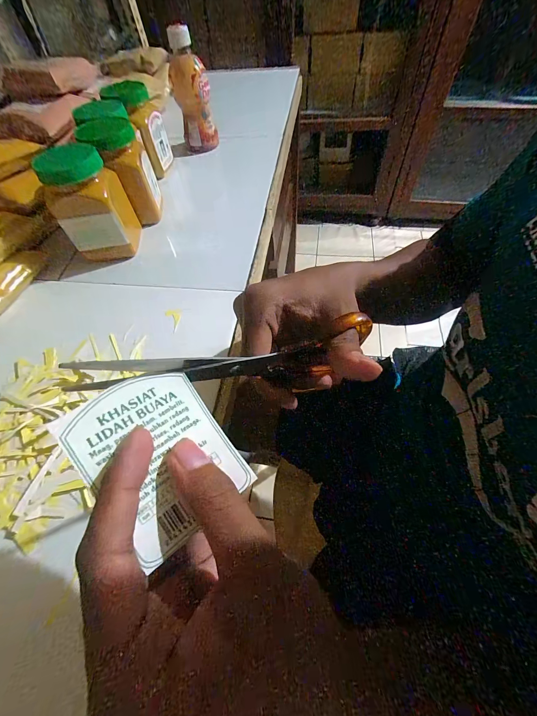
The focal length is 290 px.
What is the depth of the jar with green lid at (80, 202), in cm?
32.9
